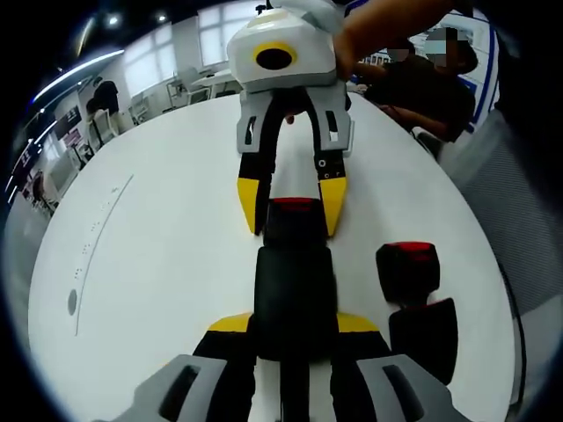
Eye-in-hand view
Input: How far from the camera would you say the spot at (346, 159) is?
Options: 16.7 centimeters | 23.6 centimeters | 33.3 centimeters | 47.0 centimeters
Output: 23.6 centimeters
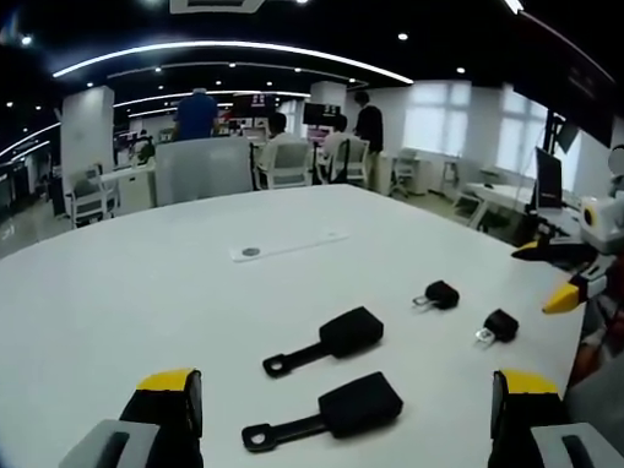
Input: How far from the camera would you say the spot at (407, 167) is?
Options: 820.3 centimeters | 397.5 centimeters | 276.7 centimeters | 571.0 centimeters
Output: 397.5 centimeters
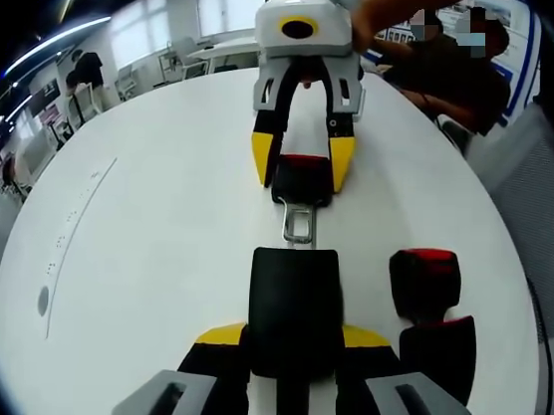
Input: How far from the camera would you say the spot at (468, 204) is?
Options: 17.2 centimeters | 8.1 centimeters
Output: 17.2 centimeters
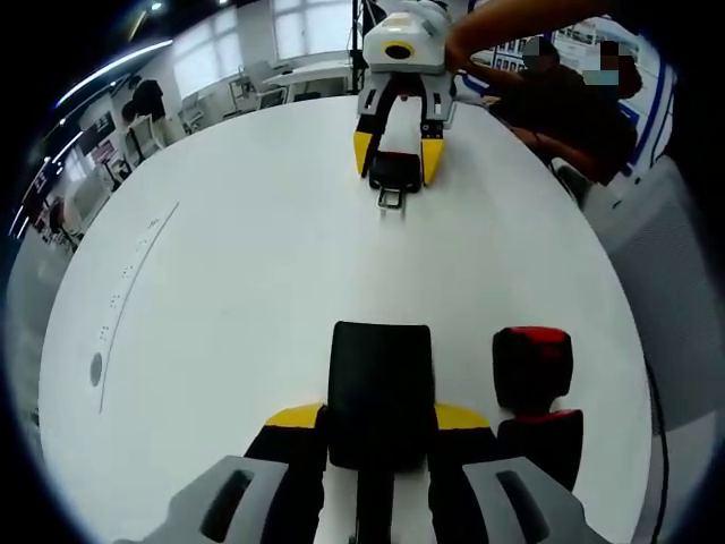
Input: How far from the camera would you say the spot at (436, 118) is?
Options: 58.0 centimeters | 18.6 centimeters | 32.8 centimeters
Output: 18.6 centimeters
